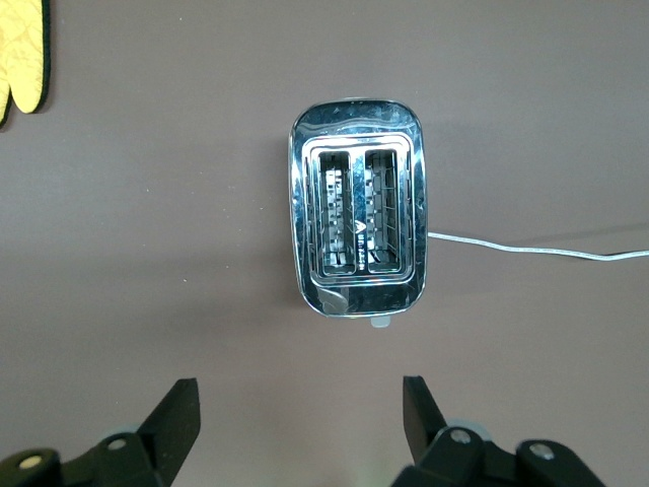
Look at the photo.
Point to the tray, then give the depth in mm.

Not in frame.

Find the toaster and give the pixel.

(359, 233)

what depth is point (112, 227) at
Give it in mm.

618 millimetres.

